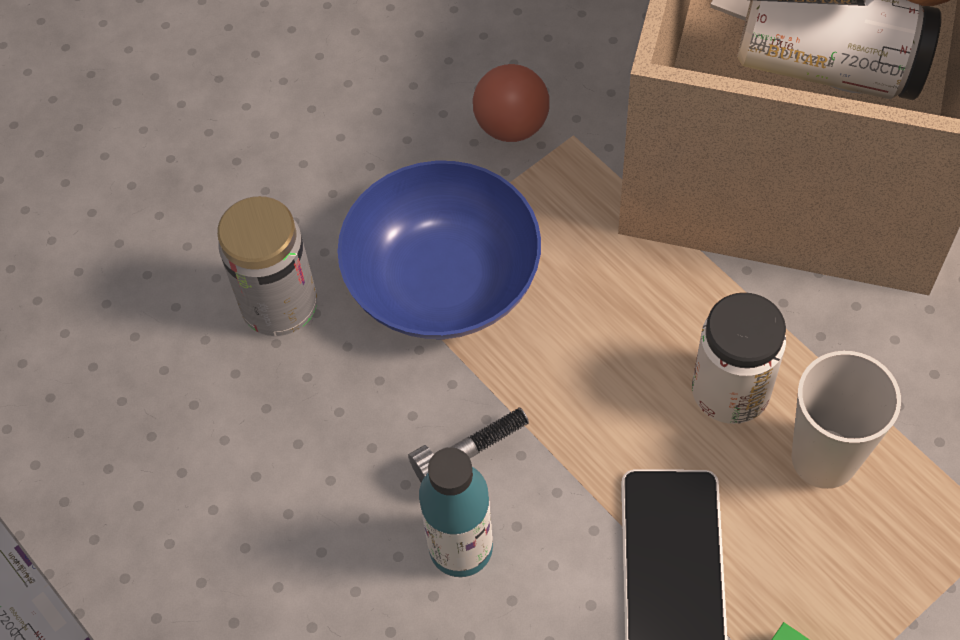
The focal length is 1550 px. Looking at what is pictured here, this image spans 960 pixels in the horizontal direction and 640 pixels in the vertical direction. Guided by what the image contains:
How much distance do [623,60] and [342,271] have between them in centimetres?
34.4

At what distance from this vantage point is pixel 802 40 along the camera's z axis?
1.249m

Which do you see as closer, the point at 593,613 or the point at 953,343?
the point at 593,613

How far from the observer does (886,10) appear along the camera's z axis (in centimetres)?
124.4

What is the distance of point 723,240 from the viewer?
4.184ft

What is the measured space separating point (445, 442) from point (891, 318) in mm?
377

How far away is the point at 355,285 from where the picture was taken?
4.126 ft

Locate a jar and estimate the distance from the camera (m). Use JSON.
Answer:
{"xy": [738, 357], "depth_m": 1.125}

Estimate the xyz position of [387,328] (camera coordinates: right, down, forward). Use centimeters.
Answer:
(-7.6, 0.7, 127.3)

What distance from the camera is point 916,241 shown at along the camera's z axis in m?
1.206

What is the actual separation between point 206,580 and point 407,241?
1.080ft

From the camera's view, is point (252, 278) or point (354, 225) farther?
point (354, 225)

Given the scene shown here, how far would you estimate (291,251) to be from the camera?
1188 millimetres

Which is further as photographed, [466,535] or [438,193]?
[438,193]

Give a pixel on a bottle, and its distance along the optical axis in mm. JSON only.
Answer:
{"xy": [456, 514], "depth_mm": 1068}

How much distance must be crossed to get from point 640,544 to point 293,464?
278mm

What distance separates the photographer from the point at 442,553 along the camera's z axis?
1131mm

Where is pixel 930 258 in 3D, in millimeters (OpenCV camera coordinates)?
(356, -49, 1222)

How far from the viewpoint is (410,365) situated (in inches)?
49.47
